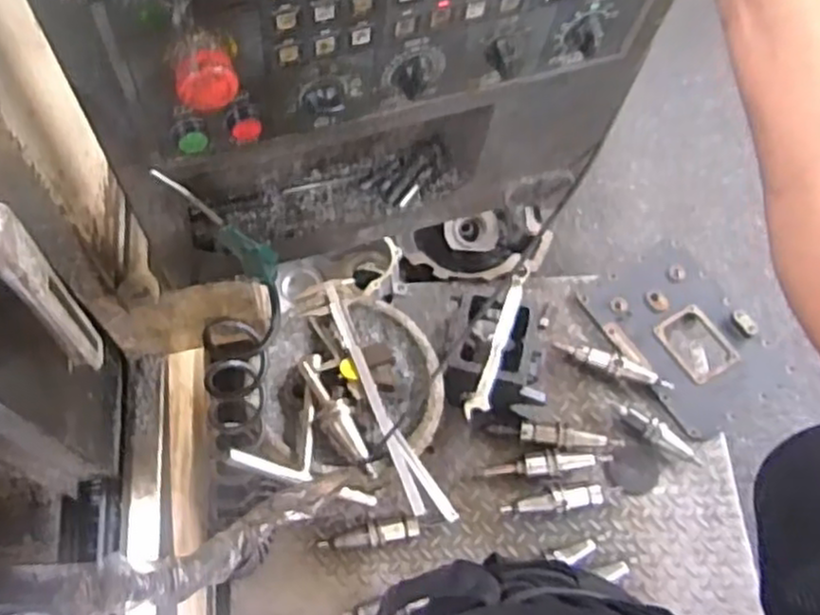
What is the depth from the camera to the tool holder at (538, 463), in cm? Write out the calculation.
Edge pixels: (482, 472), (608, 458)
Real size across the line of sight ~ 24.3 cm
Size in pixels = sqrt((608 - 482)**2 + (472 - 458)**2) = 127 px
Focal length ~ 730 px
Depth = focal length * real size / size in pixels = 730 * 24.3 / 127 = 139.7 cm
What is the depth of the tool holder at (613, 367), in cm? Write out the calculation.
Edge pixels: (561, 353), (669, 383)
Real size across the line of sight ~ 22.3 cm
Size in pixels = sqrt((669 - 561)**2 + (383 - 353)**2) = 112 px
Depth = focal length * real size / size in pixels = 730 * 22.3 / 112 = 145.3 cm
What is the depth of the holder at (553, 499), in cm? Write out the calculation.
Edge pixels: (501, 511), (605, 493)
Real size across the line of sight ~ 20.0 cm
Size in pixels = sqrt((605 - 501)**2 + (511 - 493)**2) = 106 px
Depth = focal length * real size / size in pixels = 730 * 20.0 / 106 = 137.7 cm
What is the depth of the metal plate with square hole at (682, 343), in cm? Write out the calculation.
Edge pixels: (598, 278), (726, 433)
Real size across the line of sight ~ 40.8 cm
Size in pixels = sqrt((726 - 598)**2 + (433 - 278)**2) = 201 px
Depth = focal length * real size / size in pixels = 730 * 40.8 / 201 = 148.2 cm
